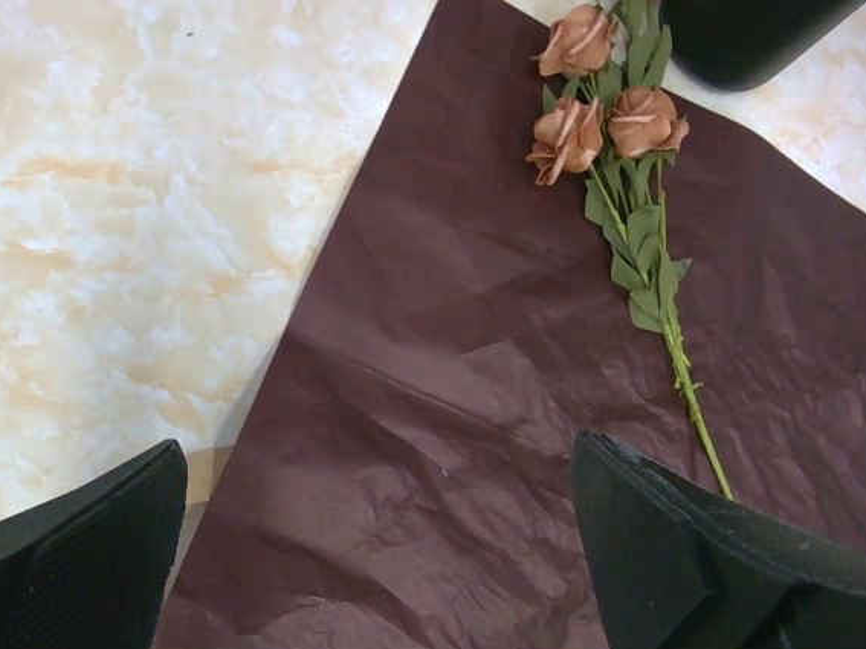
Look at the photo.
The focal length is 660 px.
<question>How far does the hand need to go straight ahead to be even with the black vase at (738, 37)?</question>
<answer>Roughly 34.5 cm</answer>
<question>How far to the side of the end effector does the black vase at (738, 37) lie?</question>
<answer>Right 22.2 cm</answer>
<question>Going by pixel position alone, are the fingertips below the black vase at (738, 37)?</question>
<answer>Yes</answer>
